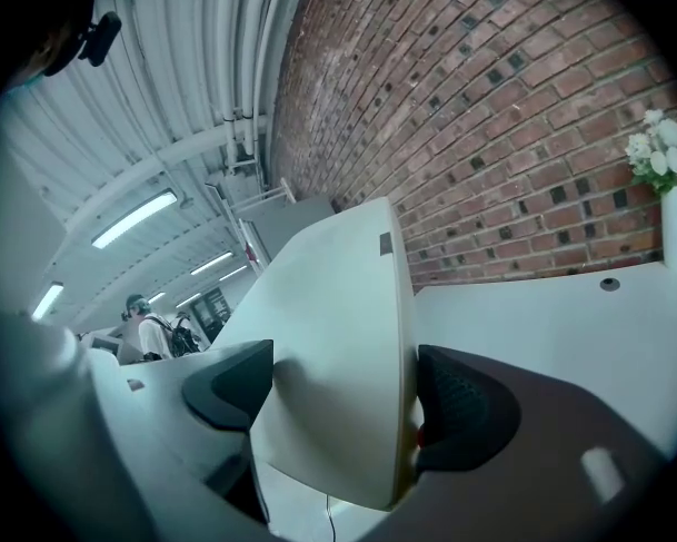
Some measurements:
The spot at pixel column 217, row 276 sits 142.2 in from the camera.
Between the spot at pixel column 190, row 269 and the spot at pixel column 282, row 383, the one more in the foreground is the spot at pixel column 282, row 383.
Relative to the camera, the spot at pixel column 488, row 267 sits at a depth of 19.1 in.
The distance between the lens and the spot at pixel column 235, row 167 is 62.9 in.
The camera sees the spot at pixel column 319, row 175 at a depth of 43.4 in.
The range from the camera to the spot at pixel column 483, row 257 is 19.3 in.
